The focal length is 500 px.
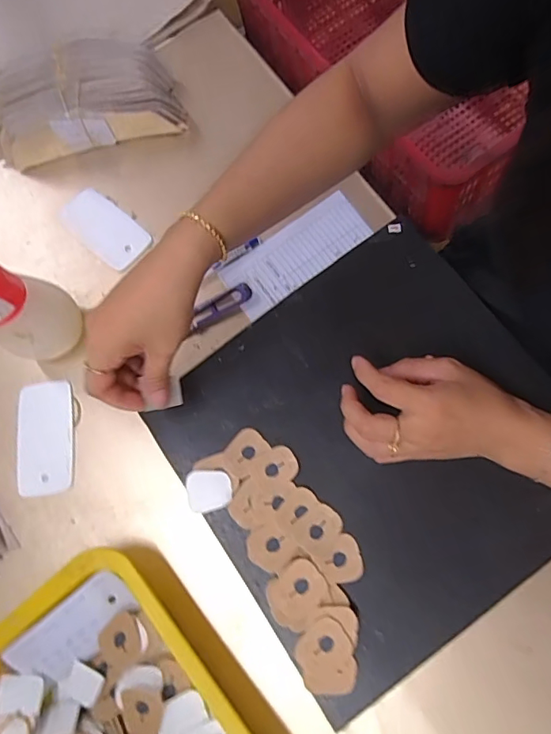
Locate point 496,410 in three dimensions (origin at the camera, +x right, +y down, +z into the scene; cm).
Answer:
(16.0, 3.2, 34.8)

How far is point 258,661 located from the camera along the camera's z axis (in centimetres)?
41.1

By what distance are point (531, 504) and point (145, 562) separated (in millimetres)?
325

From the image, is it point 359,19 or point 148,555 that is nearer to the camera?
point 148,555

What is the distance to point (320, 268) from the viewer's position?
0.485m

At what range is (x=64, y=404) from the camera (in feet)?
1.614

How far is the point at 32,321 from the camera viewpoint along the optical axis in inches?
17.27

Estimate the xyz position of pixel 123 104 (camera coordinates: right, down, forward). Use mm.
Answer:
(-150, -263, 507)

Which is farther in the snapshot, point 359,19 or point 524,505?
point 359,19

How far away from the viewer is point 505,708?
1.220 ft

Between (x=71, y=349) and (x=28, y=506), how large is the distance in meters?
0.147

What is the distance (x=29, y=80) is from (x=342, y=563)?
552 mm

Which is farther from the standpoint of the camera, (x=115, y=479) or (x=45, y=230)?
(x=45, y=230)

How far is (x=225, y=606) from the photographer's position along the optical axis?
429mm

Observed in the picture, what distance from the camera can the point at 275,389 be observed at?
441 millimetres

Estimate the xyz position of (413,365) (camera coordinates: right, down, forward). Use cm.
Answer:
(10.6, -0.1, 37.2)

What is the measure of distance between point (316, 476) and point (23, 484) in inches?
10.58

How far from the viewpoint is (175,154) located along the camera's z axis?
0.541 metres

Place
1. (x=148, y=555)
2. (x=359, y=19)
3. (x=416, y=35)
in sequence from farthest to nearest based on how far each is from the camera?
(x=359, y=19)
(x=148, y=555)
(x=416, y=35)

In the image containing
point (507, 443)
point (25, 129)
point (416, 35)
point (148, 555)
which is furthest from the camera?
point (25, 129)

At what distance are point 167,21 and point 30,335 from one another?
400 millimetres

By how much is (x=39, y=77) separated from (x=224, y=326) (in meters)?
0.318

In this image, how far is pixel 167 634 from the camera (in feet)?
1.345
